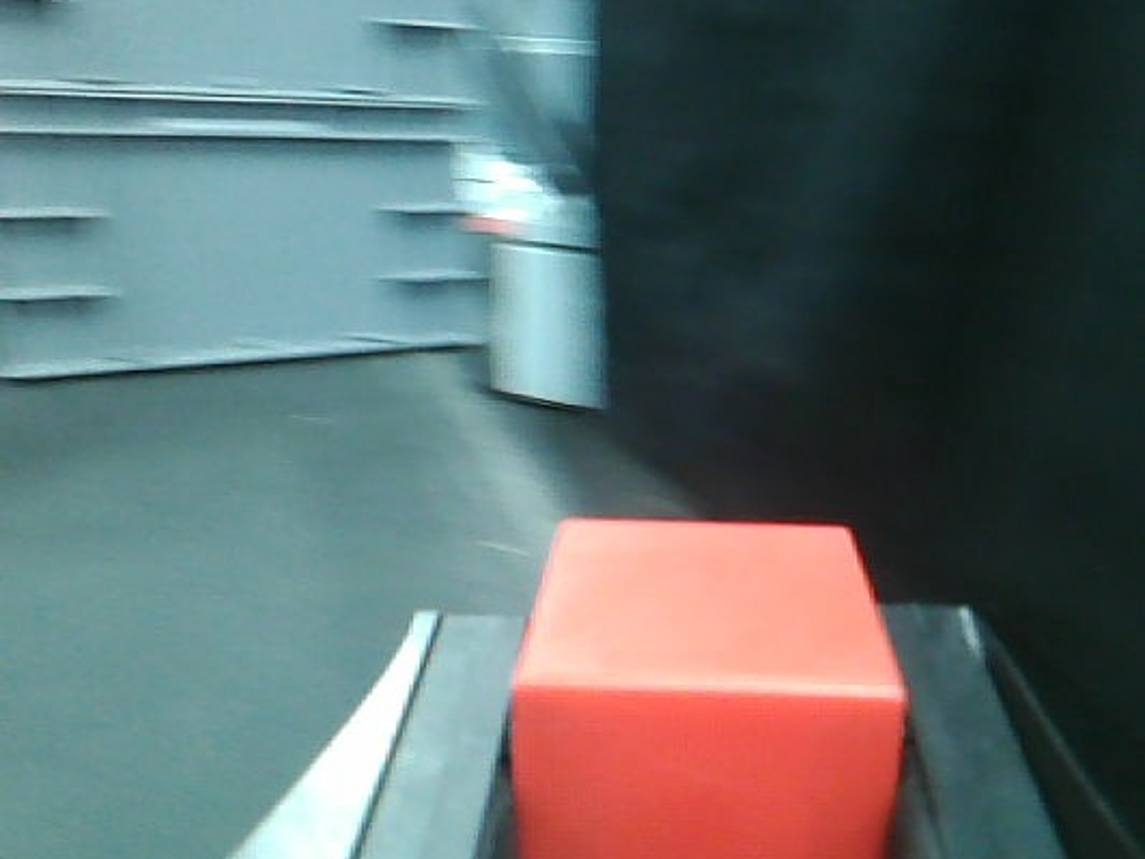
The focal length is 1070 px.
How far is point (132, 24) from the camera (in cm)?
109.8
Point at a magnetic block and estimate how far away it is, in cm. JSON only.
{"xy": [711, 685], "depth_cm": 8.4}
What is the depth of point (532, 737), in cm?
8.5
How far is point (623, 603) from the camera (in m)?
0.10
